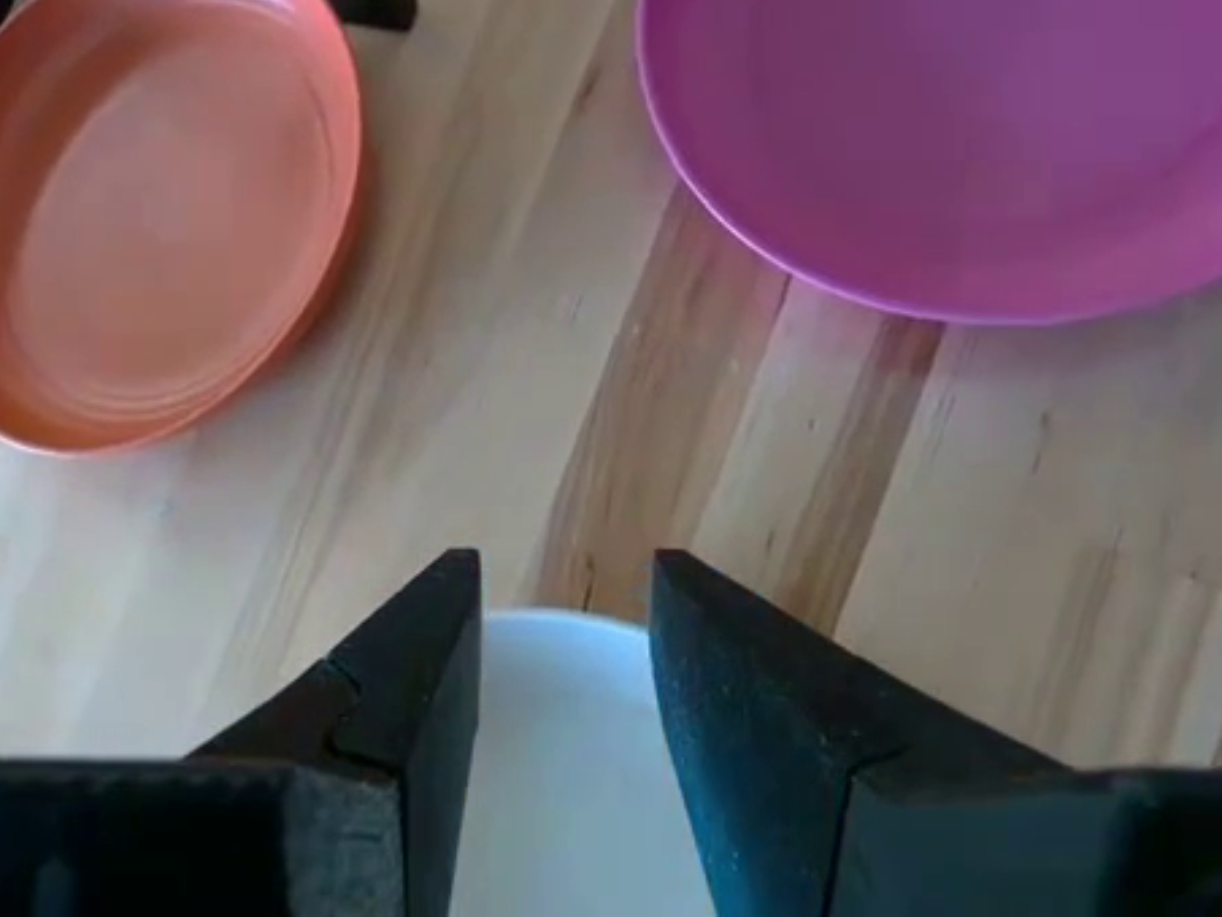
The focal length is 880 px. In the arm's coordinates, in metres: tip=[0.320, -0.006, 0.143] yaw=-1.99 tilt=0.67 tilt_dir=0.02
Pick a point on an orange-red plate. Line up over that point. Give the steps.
Orange-red plate: pixel (139, 187)
Going straight down, the gripper lands at: (703, 627)
Error right in the image ≈ -0.206 m
Error up in the image ≈ 0.170 m
Image right, in the arm's axes = (cos(yaw), sin(yaw)) = (cos(-1.99), sin(-1.99)) = (-0.407, -0.913)
Image up, in the arm's axes = (-sin(yaw), cos(yaw)) = (0.913, -0.407)
Move = error right × image right + error up × image up = -0.206 × (-0.407, -0.913) + 0.170 × (0.913, -0.407) = (0.239, 0.119) m
Target = tip + move = (0.320, -0.006) + (0.239, 0.119) = (0.559, 0.113) m
Length of the move = √(0.239² + 0.119²) = 0.267 m
Lined up already (within 0.02 m)? 0.267 ≥ 0.02, so no
